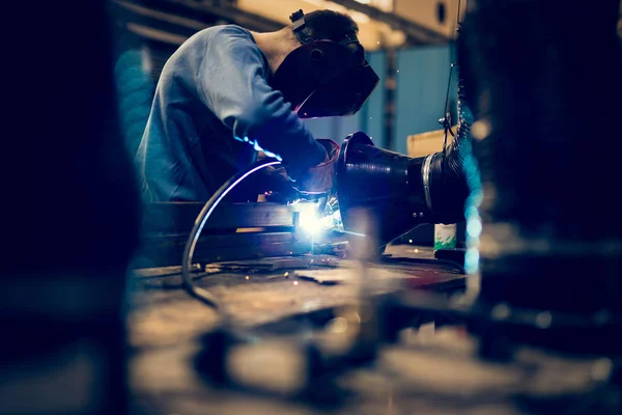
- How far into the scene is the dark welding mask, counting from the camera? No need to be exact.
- It's 2021 mm away.
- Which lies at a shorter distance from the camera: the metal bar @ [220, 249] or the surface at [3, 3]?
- The surface at [3, 3] sits closer.
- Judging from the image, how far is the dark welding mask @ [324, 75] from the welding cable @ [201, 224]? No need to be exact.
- Around 716 mm.
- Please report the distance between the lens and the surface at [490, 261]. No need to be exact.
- I'd estimate 1166 mm.
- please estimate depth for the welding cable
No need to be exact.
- Roughly 1579 mm from the viewpoint.
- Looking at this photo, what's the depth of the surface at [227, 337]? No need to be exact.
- Estimated at 1088 mm.
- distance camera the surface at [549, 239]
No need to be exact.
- It's roughly 1125 mm from the lens.
